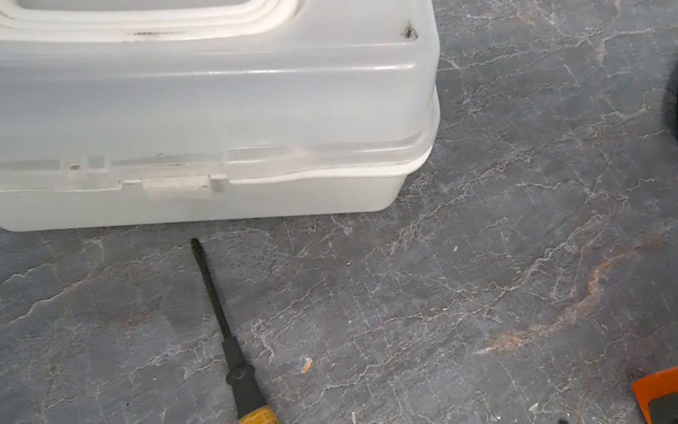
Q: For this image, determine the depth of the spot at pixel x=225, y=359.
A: 25.7 cm
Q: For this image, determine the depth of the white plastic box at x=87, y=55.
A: 17.5 cm
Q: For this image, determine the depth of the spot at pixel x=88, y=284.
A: 27.1 cm
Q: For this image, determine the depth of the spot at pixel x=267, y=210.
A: 27.7 cm
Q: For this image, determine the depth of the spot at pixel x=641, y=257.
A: 29.5 cm
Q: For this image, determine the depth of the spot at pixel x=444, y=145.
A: 32.2 cm
